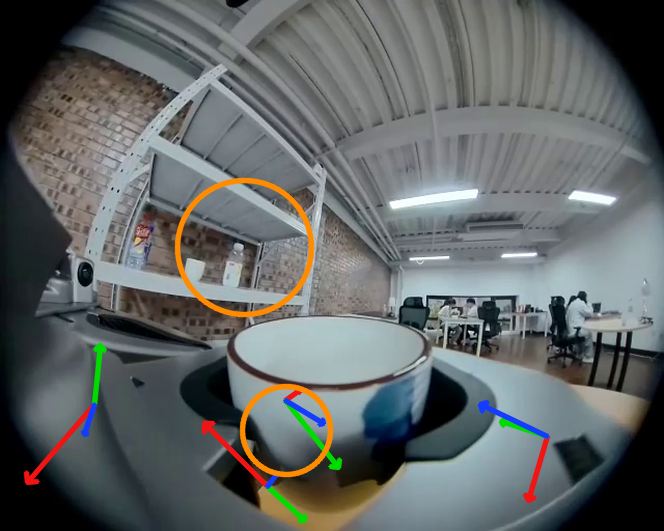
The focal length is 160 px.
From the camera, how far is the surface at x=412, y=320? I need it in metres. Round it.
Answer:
2.0
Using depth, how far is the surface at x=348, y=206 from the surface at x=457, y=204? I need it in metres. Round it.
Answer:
1.9
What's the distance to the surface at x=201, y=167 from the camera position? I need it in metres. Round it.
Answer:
0.4
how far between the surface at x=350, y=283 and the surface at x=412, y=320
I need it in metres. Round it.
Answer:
1.1
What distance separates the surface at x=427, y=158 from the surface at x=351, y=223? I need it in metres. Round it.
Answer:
1.5
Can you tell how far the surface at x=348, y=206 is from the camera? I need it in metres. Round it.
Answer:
2.6
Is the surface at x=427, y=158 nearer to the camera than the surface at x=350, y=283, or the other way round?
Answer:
surface at x=427, y=158
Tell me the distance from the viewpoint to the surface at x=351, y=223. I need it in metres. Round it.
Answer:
2.7
